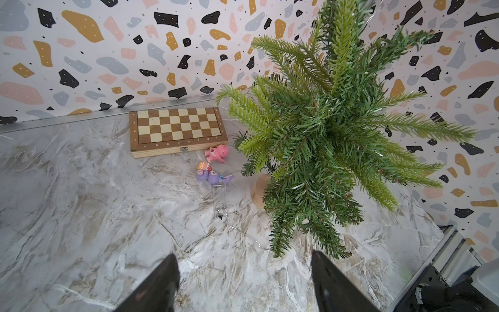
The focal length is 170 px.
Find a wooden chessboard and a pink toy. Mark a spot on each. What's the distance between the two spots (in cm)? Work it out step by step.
Wooden chessboard: at (165, 131), depth: about 45.3 cm
Pink toy: at (217, 153), depth: about 47.2 cm
Difference across the image: about 14.1 cm
Depth difference = 47.2 - 45.3 = 1.9 cm
Total distance = sqrt(difference across the image^2 + depth difference^2) = sqrt(14.1^2 + 1.9^2) = 14.2 cm
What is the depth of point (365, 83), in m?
0.191
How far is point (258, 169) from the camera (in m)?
0.206
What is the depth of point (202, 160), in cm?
47.7
